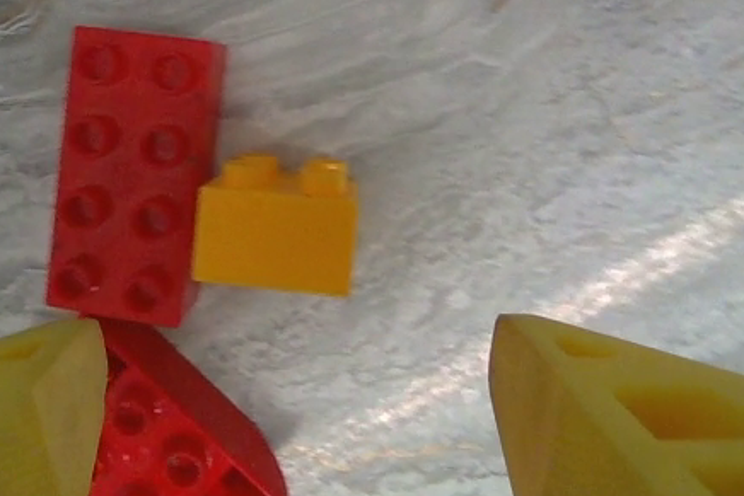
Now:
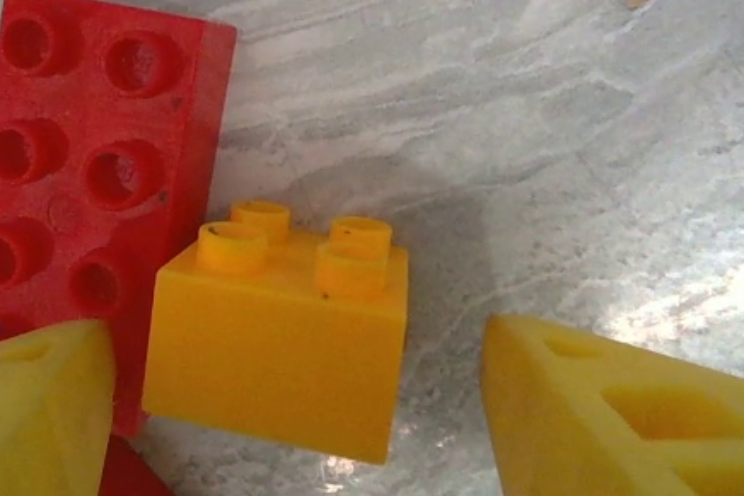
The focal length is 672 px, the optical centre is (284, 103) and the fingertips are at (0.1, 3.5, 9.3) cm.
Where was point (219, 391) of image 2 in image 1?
[243, 263]
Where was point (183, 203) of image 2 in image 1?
[203, 161]
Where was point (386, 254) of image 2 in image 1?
[344, 176]
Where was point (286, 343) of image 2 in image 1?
[285, 226]
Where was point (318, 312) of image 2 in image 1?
[304, 204]
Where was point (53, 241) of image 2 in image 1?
[118, 196]
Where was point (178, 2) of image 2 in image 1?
[191, 18]
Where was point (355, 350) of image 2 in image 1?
[328, 227]
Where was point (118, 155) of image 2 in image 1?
[158, 135]
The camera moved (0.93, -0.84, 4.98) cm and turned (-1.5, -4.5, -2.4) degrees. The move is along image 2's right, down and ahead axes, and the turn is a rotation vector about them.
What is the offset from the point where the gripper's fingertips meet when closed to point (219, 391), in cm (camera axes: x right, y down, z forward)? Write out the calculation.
In image 1: (243, 263)
Lens distortion: small
With the camera's turn undone = (243, 263) rotated by (1.5, 4.5, 2.4) degrees = (290, 243)
Shift in y = 243 - 391 = -148 px
Pixels from centre = 243 - 103 = 140 px
Depth = (focal length * move down - pixels from centre * move ahead) / shift = (672 * (-0.84) - 140 * 4.98) / (-148) = (-564.48 - 697.2) / (-148) = -1261.68 / (-148) = 8.5 cm
Right of the camera = (x - centre x) * depth / focal length = (219 - 284) * 8.5 / 672 = -0.8 cm
Down from the camera = (y - centre y) * depth / focal length = (391 - 103) * 8.5 / 672 = 3.6 cm
Offset = (right, down, depth) - fingertips = (-0.8, 3.6, 8.5) - (0.1, 3.5, 9.3) = (-0.9, 0.1, -0.8) cm
Would the fingertips close on that exact spot? yes
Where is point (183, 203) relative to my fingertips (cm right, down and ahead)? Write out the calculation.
In image 1: (203, 161)
Lens distortion: small
With the camera's turn undone = (203, 161) rotated by (1.5, 4.5, 2.4) degrees = (254, 141)
Shift in x = 254 - 183 = 71 px
Pixels from centre = 254 - 284 = -30 px
Depth = (focal length * move right - pixels from centre * move ahead) / shift = (672 * 0.93 - (-30) * 4.98) / 71 = (624.96 - (-149.4)) / 71 = 774.36 / 71 = 10.9 cm
Right of the camera = (x - centre x) * depth / focal length = (183 - 284) * 10.9 / 672 = -1.6 cm
Down from the camera = (y - centre y) * depth / focal length = (203 - 103) * 10.9 / 672 = 1.6 cm
Offset = (right, down, depth) - fingertips = (-1.6, 1.6, 10.9) - (0.1, 3.5, 9.3) = (-1.7, -1.9, 1.6) cm
Would the fingertips close on that exact spot? no
